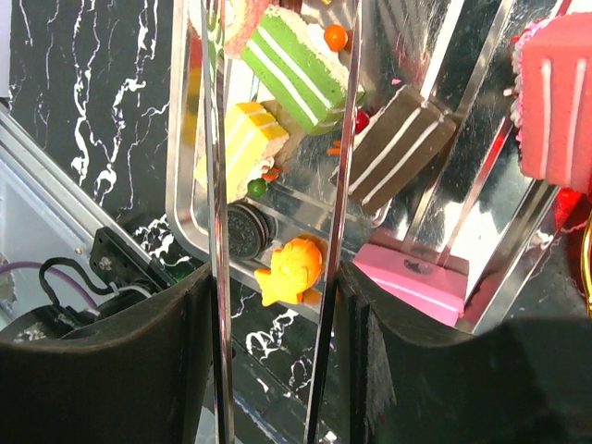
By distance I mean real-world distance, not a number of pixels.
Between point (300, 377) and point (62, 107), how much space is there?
340mm

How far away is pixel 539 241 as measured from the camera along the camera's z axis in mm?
188

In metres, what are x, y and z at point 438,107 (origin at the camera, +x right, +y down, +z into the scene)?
(0.076, -0.063, 0.194)

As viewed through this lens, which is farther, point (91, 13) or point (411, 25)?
point (91, 13)

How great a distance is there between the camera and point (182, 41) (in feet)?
0.805

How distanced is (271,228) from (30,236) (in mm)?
390

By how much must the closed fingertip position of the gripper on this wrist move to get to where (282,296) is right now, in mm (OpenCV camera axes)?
(-2, 35, 117)

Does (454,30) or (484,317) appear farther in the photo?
(484,317)

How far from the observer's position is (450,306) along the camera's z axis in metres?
0.198

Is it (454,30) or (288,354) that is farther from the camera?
(288,354)

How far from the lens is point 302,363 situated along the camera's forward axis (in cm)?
31.1

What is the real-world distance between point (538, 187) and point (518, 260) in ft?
0.131

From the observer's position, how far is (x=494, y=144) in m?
0.187

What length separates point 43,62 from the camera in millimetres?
340

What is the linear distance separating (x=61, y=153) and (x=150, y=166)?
5.22 inches

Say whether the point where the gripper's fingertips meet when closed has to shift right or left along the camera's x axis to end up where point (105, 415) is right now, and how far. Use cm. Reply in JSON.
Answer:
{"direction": "left", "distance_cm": 2.3}

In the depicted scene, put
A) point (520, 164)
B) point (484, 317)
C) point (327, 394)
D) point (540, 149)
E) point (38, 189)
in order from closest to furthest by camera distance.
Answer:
point (540, 149) < point (520, 164) < point (484, 317) < point (327, 394) < point (38, 189)

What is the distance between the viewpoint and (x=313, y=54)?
0.614 ft

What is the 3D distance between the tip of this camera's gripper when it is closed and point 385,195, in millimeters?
84

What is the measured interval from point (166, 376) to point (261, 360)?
0.270 metres

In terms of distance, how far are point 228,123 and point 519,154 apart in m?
0.163

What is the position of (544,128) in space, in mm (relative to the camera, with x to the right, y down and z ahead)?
(105, -41, 153)

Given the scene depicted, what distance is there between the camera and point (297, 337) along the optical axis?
0.995ft

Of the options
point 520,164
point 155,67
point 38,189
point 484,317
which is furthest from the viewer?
point 38,189

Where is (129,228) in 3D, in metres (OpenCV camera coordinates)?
(-0.167, 0.003, 0.363)

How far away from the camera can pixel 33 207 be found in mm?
447

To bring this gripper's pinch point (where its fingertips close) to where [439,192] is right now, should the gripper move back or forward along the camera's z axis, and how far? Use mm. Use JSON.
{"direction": "forward", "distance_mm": 59}
